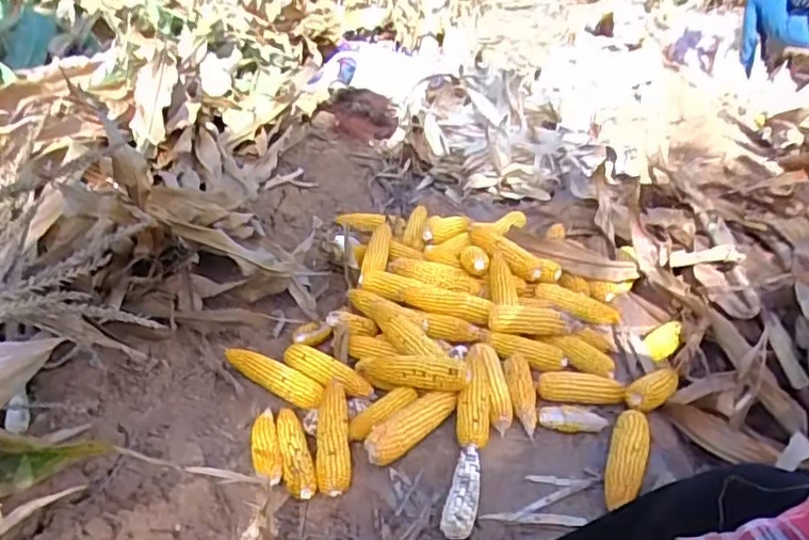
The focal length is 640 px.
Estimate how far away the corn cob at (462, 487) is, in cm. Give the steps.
Endpoints: (475, 446), (450, 539)
Real size ≈ 14.5 cm
Apparent size = √((475 - 450)² + (539 - 446)²) = 96 px
Depth = focal length · real size / apparent size = 640 · 14.5 / 96 = 96.7 cm
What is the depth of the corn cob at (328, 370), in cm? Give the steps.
Endpoints: (286, 349), (372, 395)
Real size ≈ 17.5 cm
Apparent size = √((372 - 286)² + (395 - 349)²) = 98 px
Depth = focal length · real size / apparent size = 640 · 17.5 / 98 = 114.3 cm
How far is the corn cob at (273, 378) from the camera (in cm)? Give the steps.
Endpoints: (224, 350), (320, 402)
Real size ≈ 19.3 cm
Apparent size = √((320 - 224)² + (402 - 350)²) = 109 px
Depth = focal length · real size / apparent size = 640 · 19.3 / 109 = 113.3 cm
